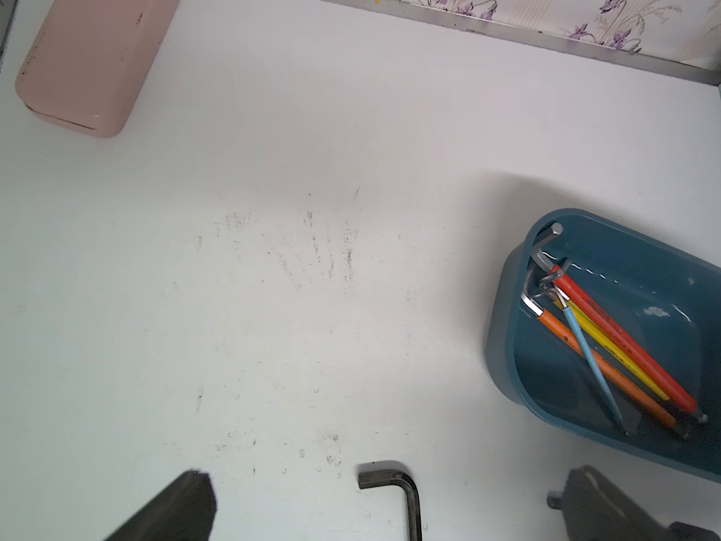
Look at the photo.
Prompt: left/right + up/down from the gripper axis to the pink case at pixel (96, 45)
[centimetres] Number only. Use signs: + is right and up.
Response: (-23.7, 10.7)

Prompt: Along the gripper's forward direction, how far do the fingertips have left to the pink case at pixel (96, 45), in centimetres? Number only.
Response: 28.4

